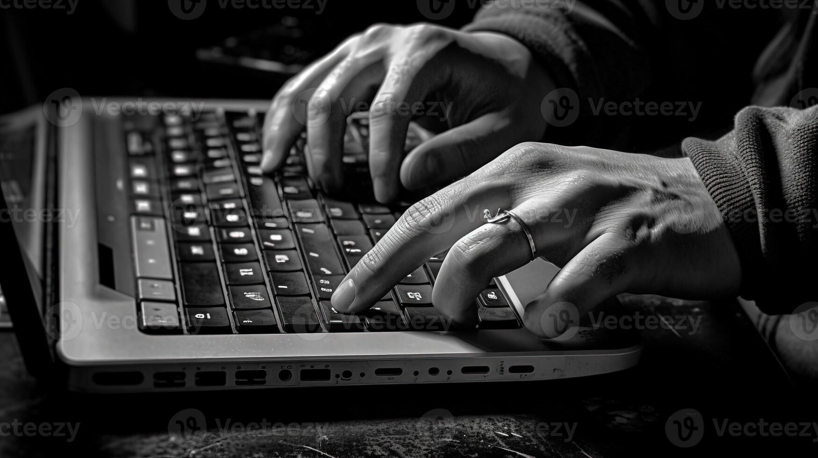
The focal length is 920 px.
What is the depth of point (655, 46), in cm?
59.5
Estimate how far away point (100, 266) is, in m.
0.431
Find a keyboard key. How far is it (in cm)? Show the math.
Pixel: (150, 248)
Edge pixels: (143, 217), (158, 278)
Size in the image = sqrt((158 - 143)**2 + (278 - 217)**2) = 63 px
Real size ~ 3.1 cm
Distance from the camera = focal length * real size / size in the image = 920 * 3.1 / 63 = 45.3 cm
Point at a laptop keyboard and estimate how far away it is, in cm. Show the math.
Pixel: (263, 235)
Edge pixels: (132, 189), (517, 324)
Size in the image = sqrt((517 - 132)**2 + (324 - 189)**2) = 408 px
Real size ~ 20.3 cm
Distance from the camera = focal length * real size / size in the image = 920 * 20.3 / 408 = 45.8 cm
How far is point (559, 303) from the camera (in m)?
0.385
